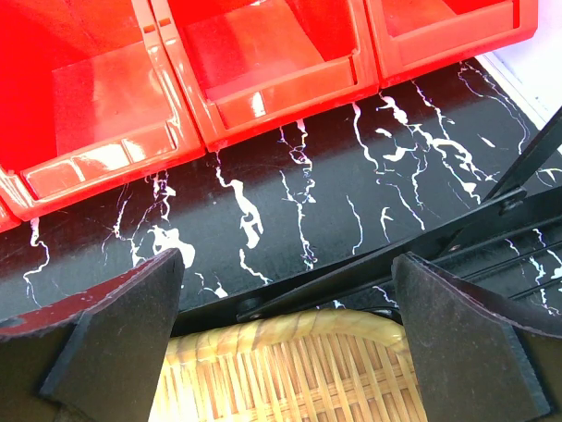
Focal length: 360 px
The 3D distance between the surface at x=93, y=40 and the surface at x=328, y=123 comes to 8.6 in.
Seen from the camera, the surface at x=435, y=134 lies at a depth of 9.9 in.
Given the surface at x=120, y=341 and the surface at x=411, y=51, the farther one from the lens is the surface at x=411, y=51.
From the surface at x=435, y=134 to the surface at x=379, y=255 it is 5.7 in.
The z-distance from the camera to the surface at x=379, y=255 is 5.7 in.
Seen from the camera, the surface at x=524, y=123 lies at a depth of 9.7 in.
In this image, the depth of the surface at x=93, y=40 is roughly 12.3 in.
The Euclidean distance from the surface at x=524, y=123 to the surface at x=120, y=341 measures 10.9 in.
